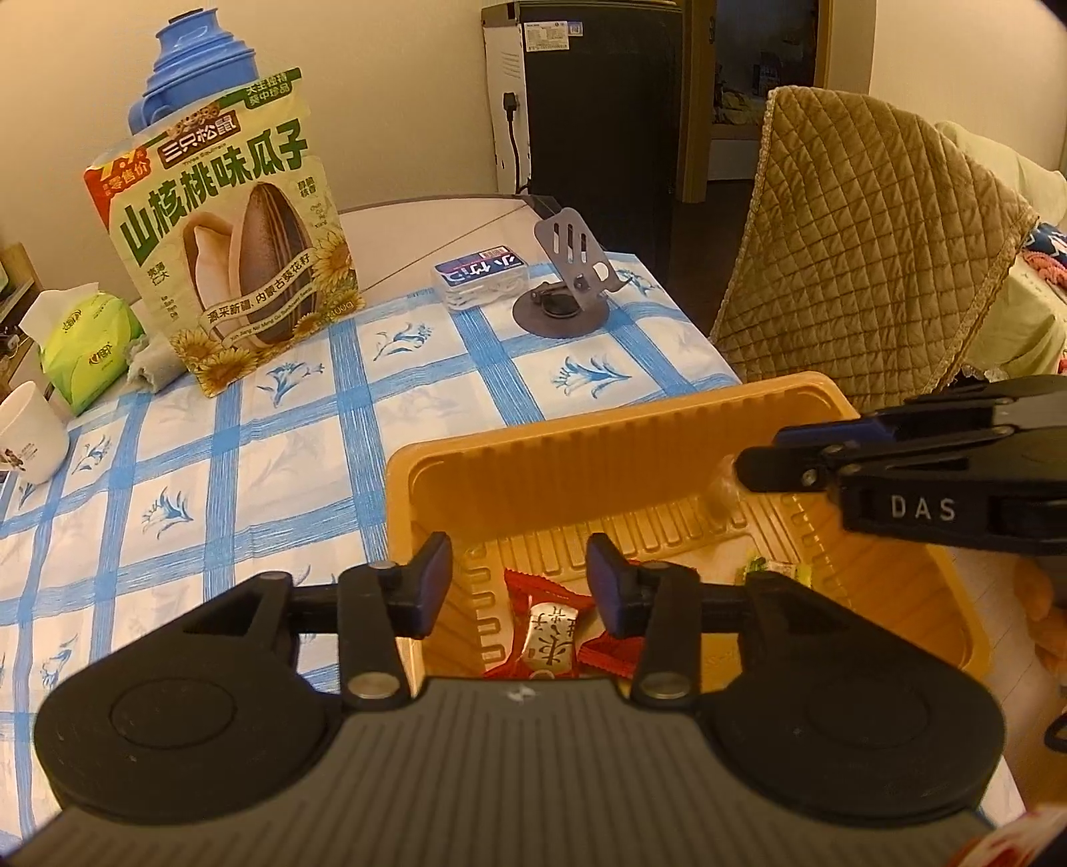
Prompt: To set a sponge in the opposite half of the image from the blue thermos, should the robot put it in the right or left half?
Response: Right.

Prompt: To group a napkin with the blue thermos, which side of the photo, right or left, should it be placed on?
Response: Left.

